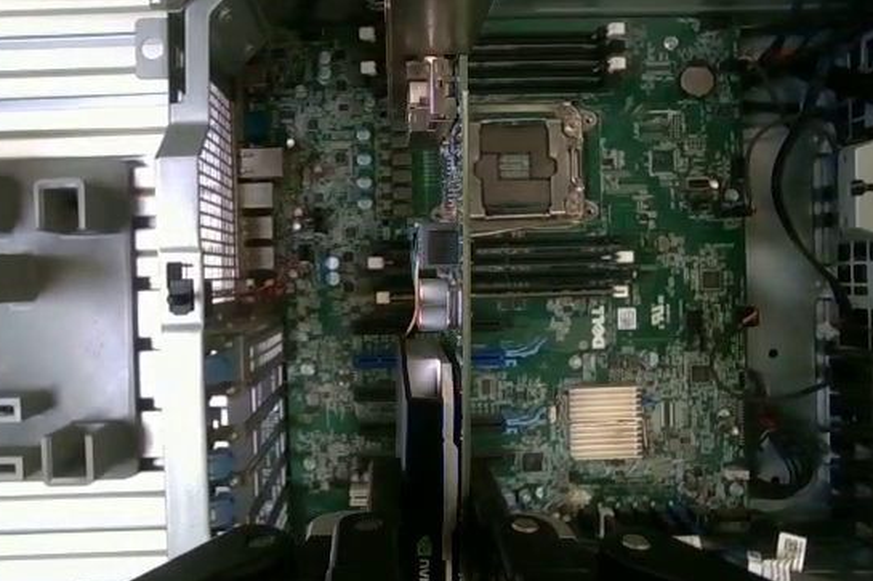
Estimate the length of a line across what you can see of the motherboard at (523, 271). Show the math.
True size ≈ 29.1 cm
Edges: (267, 276), (743, 268)
Size in the image = √((743 − 267)² + (276 − 268)²) = 476 px
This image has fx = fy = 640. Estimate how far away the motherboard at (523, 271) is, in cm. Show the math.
Distance = focal length × true size ÷ size in the image = 640 × 29.1 ÷ 476 = 39.1 cm
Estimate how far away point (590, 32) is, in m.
0.381
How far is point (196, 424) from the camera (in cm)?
23.9
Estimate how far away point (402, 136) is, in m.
0.382
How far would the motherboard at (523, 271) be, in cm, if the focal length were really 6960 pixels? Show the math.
Distance = focal length × true size ÷ size in the image = 6960 × 29.1 ÷ 476 = 425.5 cm
